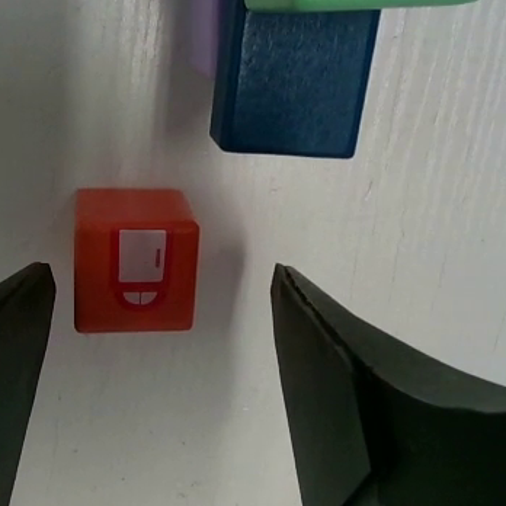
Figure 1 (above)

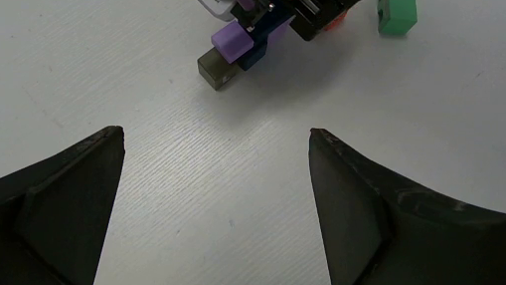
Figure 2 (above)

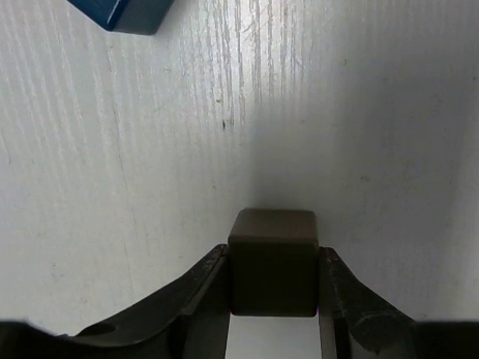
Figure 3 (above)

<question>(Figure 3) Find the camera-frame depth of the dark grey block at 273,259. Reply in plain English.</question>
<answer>5.1 inches or so.</answer>
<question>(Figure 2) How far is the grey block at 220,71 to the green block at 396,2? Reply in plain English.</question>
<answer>I get 7.8 inches.</answer>
